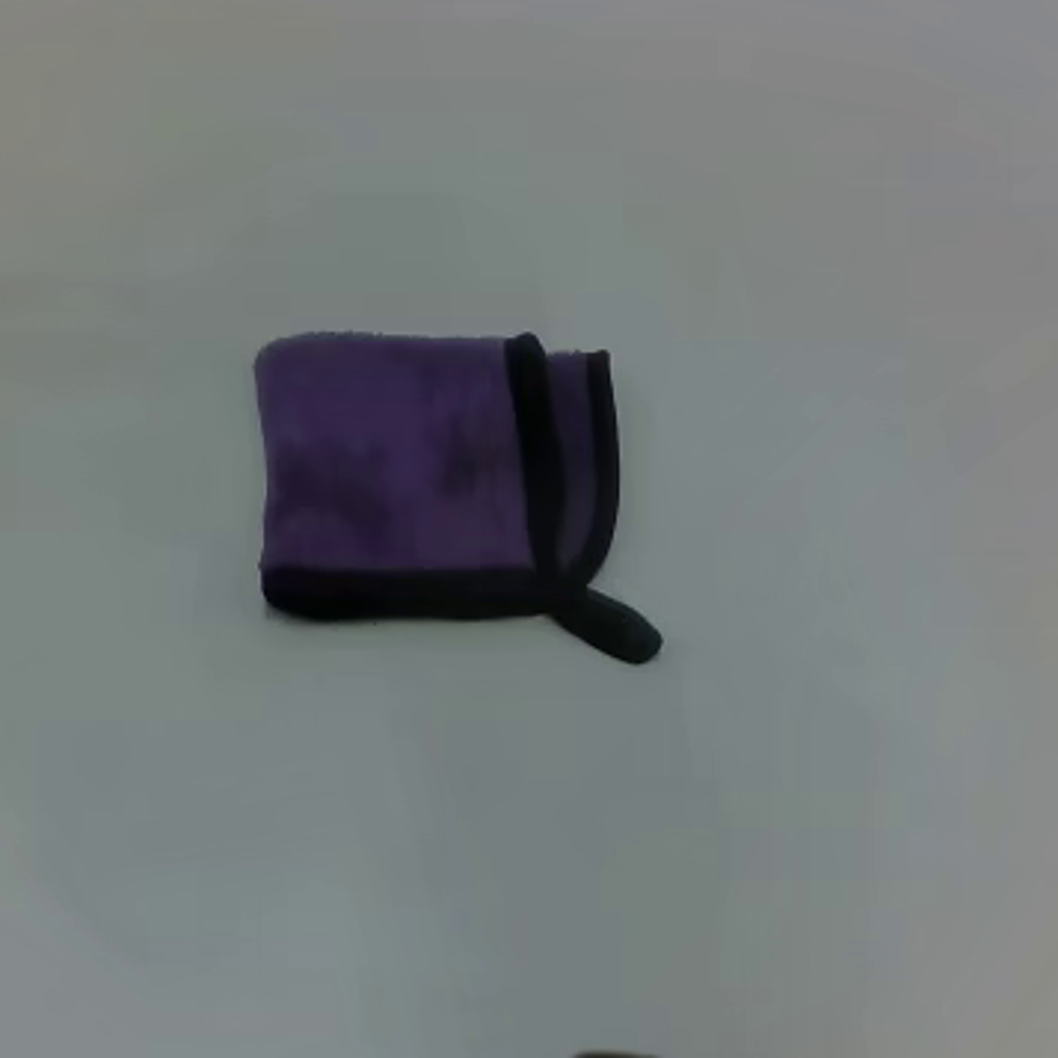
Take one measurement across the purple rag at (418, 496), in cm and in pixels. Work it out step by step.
Actual size ≈ 11.6 cm
Edge pixels: (265, 494), (618, 500)
Size in pixels = √((618 − 265)² + (500 − 494)²) = 353 px
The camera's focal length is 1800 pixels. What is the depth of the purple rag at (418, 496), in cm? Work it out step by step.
Distance from the camera = focal length × actual size ÷ size in pixels = 1800 × 11.6 ÷ 353 = 59.2 cm
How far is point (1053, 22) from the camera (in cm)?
73.3
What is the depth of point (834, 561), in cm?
58.7
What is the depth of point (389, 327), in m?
0.646
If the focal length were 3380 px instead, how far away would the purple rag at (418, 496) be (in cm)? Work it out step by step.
Distance from the camera = focal length × actual size ÷ size in pixels = 3380 × 11.6 ÷ 353 = 111.1 cm
